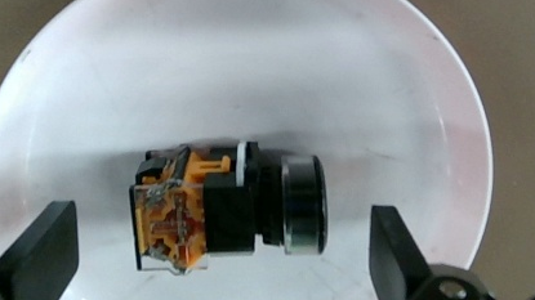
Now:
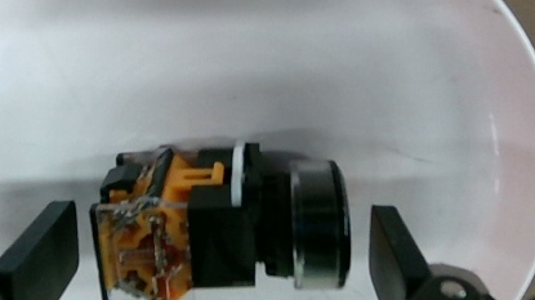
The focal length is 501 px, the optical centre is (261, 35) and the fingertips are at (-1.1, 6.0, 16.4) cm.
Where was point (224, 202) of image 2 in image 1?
[231, 183]
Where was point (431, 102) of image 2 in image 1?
[392, 110]
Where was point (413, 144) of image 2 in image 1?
[379, 144]
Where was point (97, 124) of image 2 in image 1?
[131, 126]
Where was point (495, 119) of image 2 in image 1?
[444, 123]
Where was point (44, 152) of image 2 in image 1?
[90, 148]
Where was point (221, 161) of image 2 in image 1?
[228, 155]
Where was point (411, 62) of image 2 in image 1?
[376, 78]
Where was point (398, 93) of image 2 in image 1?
[366, 102]
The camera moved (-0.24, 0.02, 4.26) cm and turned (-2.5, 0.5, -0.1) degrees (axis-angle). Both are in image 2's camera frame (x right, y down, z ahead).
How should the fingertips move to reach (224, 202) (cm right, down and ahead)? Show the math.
Same point in image 1: (231, 183)
Lens distortion: small
Without the rotation = (231, 183) rotated by (2.5, -0.5, 0.1) degrees = (227, 160)
Parallax in y = 160 - 202 = -42 px
Pixels from centre = 160 - 35 = 125 px
Depth = (focal length · move down - pixels from centre · move ahead) / parallax = (501 · 0.02 - 125 · 4.26) / (-42) = (10.02 - 532.5) / (-42) = -522.48 / (-42) = 12.4 cm
Right of the camera = (x - centre x) · depth / focal length = (224 - 261) · 12.4 / 501 = -0.9 cm
Down from the camera = (y - centre y) · depth / focal length = (202 - 35) · 12.4 / 501 = 4.1 cm
From the fingertips = (right, down, depth) - fingertips = (-0.9, 4.1, 12.4) - (-1.1, 6.0, 16.4) = (0.2, -1.9, -4.0) cm
Between the fingers? no
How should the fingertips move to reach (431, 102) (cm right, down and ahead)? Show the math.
Same point in image 1: (392, 110)
Lens distortion: small
Without the rotation = (392, 110) rotated by (2.5, -0.5, 0.1) degrees = (387, 88)
Parallax in x = 387 - 431 = -44 px
Pixels from centre = 387 - 261 = 126 px
Depth = (focal length · move right - pixels from centre · move ahead) / parallax = (501 · (-0.24) - 126 · 4.26) / (-44) = (-120.24 - 536.76) / (-44) = -657 / (-44) = 14.9 cm
Right of the camera = (x - centre x) · depth / focal length = (431 - 261) · 14.9 / 501 = 5.1 cm
Down from the camera = (y - centre y) · depth / focal length = (102 - 35) · 14.9 / 501 = 2.0 cm
From the fingertips = (right, down, depth) - fingertips = (5.1, 2.0, 14.9) - (-1.1, 6.0, 16.4) = (6.2, -4.0, -1.5) cm
Between the fingers? no
